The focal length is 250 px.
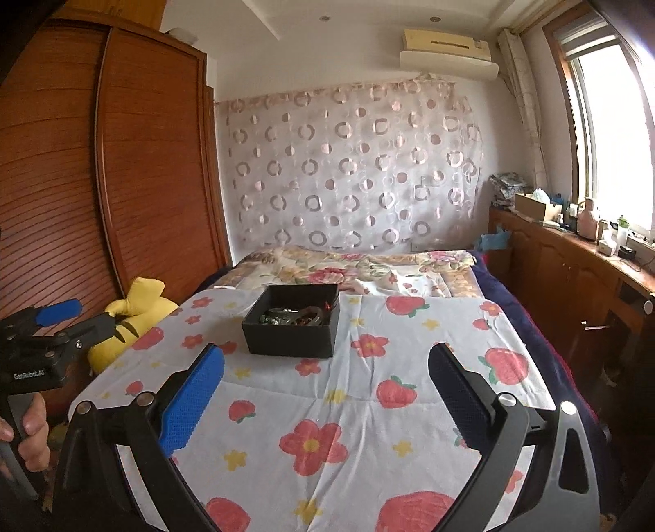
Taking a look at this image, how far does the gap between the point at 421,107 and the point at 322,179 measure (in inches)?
42.45

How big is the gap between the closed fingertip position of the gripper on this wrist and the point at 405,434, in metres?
0.173

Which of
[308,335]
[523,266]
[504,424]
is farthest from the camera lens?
[523,266]

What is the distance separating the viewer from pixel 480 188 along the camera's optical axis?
5.893 ft

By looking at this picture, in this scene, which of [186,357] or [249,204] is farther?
[249,204]

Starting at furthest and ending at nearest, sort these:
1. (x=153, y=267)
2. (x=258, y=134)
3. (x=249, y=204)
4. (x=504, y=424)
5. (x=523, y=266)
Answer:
(x=249, y=204) → (x=258, y=134) → (x=523, y=266) → (x=153, y=267) → (x=504, y=424)

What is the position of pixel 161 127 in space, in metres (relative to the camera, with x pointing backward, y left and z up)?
(-0.827, 0.756, 0.682)

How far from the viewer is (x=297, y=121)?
1.866 metres

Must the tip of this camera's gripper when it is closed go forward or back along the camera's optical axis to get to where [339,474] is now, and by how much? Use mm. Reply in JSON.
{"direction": "forward", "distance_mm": 51}

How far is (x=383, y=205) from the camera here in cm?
204.7

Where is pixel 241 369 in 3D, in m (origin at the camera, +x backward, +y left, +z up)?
(-0.327, 0.120, -0.133)

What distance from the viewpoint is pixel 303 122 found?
6.118 ft

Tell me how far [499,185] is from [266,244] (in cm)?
220.1

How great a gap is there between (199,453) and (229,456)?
36 millimetres

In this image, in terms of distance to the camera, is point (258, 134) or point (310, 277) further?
point (258, 134)

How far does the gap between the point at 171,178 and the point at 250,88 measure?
1524 mm

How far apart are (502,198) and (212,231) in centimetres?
219.3

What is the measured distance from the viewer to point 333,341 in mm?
359

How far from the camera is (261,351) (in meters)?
0.351

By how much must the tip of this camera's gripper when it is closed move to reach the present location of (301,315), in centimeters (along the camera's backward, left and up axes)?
(-27.6, 4.2, -2.7)

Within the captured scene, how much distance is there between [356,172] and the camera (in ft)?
6.480

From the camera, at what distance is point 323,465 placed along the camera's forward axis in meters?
0.191

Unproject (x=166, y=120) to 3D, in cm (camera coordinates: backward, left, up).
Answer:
(-84.6, 75.5, 73.4)

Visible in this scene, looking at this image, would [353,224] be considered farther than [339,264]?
Yes

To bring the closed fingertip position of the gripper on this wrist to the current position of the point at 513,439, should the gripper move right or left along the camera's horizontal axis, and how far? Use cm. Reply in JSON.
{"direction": "right", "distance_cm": 4.9}

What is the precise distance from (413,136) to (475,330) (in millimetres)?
1928

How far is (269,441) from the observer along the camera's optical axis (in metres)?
0.219
